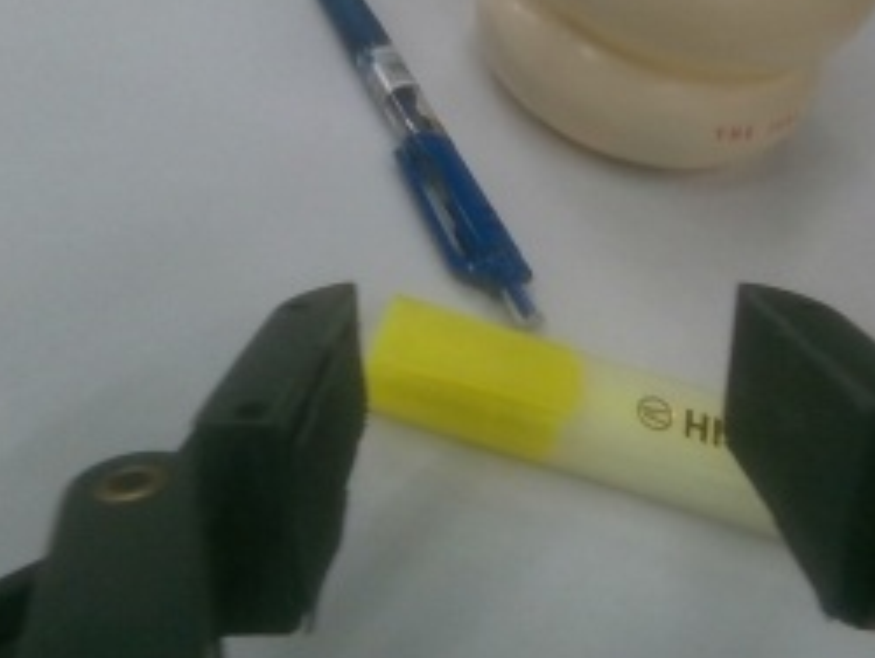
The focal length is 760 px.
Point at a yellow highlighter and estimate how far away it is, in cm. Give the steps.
Position in the image: (481, 383)
Edges: (563, 472), (597, 361)
Apparent span = √((597 − 563)² + (472 − 361)²) = 116 px
Real span ≈ 2.3 cm
Depth = focal length × real span ÷ apparent span = 760 × 2.3 ÷ 116 = 15.1 cm
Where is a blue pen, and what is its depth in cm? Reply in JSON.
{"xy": [474, 243], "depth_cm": 17.5}
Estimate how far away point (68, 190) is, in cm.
17.3
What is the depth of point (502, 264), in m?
0.172
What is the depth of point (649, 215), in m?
0.204
